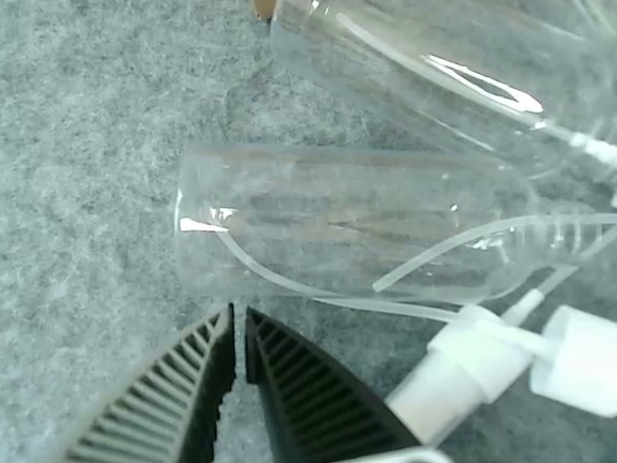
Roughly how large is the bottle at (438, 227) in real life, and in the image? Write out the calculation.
Physical size ≈ 13.6 cm
Edge pixels: (175, 216), (600, 234)
Size in the image = √((600 − 175)² + (234 − 216)²) = 425 px
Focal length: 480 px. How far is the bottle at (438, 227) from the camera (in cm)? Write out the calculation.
Depth = focal length × physical size / size in the image = 480 × 13.6 / 425 = 15.4 cm
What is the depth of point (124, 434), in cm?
8.7
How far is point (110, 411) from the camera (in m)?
0.093
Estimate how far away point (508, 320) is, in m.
0.141
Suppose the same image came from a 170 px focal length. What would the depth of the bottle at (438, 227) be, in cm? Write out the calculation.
Depth = focal length × physical size / size in the image = 170 × 13.6 / 425 = 5.4 cm
